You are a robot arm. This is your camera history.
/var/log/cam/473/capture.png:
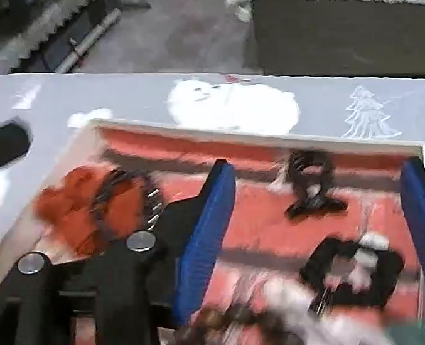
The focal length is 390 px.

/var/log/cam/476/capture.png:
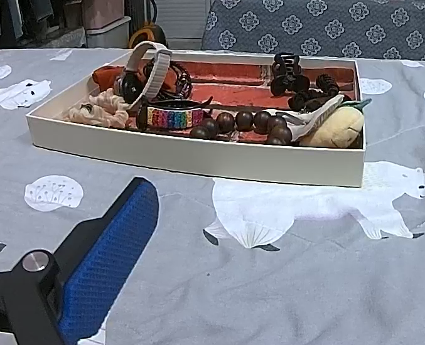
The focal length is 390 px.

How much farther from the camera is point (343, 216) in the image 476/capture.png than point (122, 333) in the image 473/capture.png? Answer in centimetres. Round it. 20
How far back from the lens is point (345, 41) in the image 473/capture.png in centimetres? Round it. 134
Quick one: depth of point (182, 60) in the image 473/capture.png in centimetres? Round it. 199
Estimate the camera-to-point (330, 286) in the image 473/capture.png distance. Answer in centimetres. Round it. 24
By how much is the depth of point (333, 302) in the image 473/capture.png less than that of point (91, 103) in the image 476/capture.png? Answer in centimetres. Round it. 19
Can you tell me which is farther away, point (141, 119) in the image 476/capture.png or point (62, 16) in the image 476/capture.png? point (62, 16) in the image 476/capture.png
